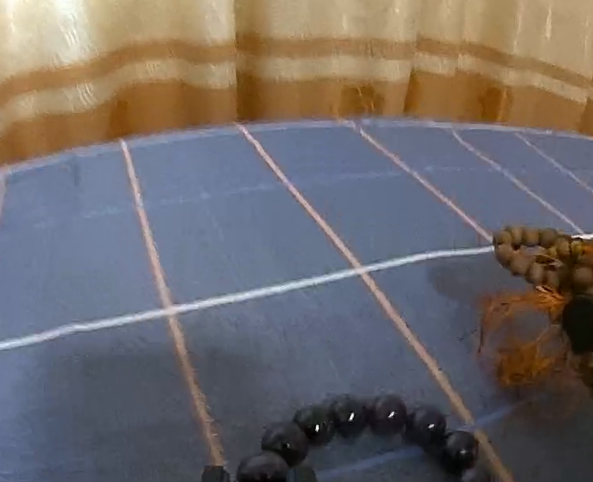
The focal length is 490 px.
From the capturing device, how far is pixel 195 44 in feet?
2.123

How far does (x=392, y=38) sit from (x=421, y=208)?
527 mm

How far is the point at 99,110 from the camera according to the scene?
2.012 feet

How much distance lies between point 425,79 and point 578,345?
0.787 m

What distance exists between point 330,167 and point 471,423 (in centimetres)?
20.3

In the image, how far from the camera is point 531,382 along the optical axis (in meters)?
0.176

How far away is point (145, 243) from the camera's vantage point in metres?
0.238

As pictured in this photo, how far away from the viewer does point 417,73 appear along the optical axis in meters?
0.829

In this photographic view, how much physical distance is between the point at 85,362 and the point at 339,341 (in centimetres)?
10.0

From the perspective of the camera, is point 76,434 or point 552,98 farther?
point 552,98

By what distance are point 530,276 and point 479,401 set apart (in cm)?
5.0

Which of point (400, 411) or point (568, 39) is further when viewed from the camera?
point (568, 39)

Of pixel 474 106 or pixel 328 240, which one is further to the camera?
pixel 474 106

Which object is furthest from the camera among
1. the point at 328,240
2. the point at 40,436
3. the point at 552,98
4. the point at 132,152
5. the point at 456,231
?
the point at 552,98

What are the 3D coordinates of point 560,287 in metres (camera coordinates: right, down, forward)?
(0.096, 0.012, 0.158)

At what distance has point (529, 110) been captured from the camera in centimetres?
96.0

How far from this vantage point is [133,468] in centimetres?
13.3

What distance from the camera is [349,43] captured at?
2.327 feet

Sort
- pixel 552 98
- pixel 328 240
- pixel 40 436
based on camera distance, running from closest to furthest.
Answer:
pixel 40 436 < pixel 328 240 < pixel 552 98

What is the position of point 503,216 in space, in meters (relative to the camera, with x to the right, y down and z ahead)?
(0.133, -0.021, 0.294)

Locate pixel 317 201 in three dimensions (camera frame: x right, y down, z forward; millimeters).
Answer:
(12, -23, 281)

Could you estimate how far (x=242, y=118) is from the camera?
2.425 feet

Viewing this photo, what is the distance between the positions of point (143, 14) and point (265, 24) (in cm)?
17.6
